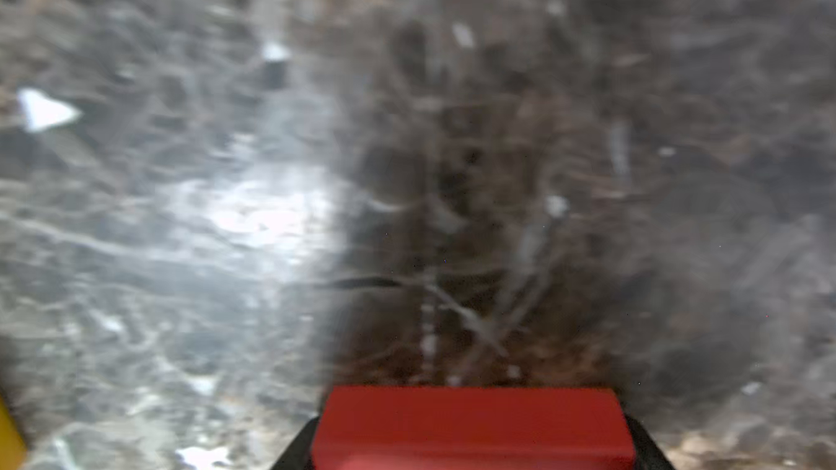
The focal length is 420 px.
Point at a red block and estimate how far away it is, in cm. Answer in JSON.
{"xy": [441, 465], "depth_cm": 7.9}
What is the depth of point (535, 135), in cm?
6.8
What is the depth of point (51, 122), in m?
0.07
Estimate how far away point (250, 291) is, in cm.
8.1
